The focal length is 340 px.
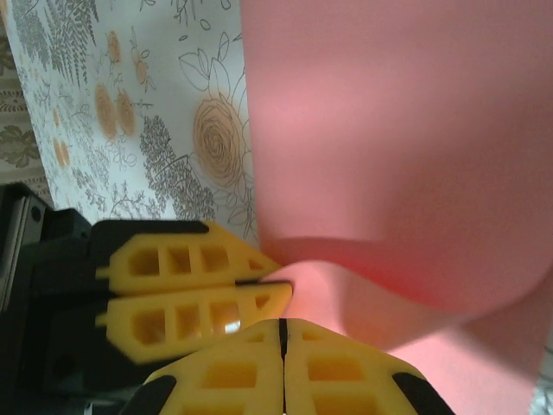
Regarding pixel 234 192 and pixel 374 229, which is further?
pixel 234 192

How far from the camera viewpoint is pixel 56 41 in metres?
0.294

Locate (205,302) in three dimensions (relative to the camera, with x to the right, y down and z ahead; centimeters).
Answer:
(-2.4, 3.1, 11.1)

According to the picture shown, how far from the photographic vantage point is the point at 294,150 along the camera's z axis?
11.6cm

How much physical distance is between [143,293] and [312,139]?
0.074m

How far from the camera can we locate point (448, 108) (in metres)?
0.077

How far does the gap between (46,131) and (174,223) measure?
42.1cm

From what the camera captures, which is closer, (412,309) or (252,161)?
(412,309)

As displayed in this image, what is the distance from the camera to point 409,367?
0.212 feet

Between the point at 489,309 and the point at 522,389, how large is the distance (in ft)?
0.067

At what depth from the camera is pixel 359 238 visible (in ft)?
0.343

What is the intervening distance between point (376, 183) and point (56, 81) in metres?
0.362

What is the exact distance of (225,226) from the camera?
162 millimetres

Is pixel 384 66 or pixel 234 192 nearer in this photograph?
pixel 384 66

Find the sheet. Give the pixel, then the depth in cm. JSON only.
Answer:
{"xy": [389, 129], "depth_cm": 8.8}

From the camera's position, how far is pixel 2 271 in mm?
107

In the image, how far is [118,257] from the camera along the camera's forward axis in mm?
110

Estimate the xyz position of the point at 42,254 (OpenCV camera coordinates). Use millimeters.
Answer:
(-75, 15, 106)
